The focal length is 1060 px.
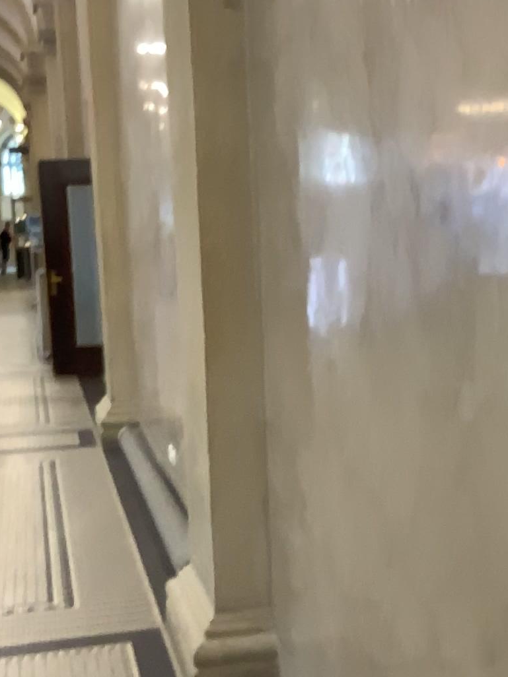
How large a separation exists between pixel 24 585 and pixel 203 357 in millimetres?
1695

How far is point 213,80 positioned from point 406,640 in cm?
190

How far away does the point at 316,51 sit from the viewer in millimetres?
2493

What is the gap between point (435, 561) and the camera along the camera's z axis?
1.92 metres

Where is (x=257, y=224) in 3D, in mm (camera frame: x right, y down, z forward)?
(11, -335, 3172)

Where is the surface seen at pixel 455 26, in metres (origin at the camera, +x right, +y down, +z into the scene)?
(0.32, -0.49, 1.72)

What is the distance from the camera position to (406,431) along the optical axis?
6.73 feet

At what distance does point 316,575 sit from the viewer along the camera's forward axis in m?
2.77

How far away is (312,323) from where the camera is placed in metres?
2.67

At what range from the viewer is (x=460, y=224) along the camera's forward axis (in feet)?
5.72

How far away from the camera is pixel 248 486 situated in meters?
3.30

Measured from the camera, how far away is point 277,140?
289cm

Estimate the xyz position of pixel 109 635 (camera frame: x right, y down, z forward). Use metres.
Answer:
(-0.54, 1.11, 3.94)

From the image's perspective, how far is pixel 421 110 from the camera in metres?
1.89
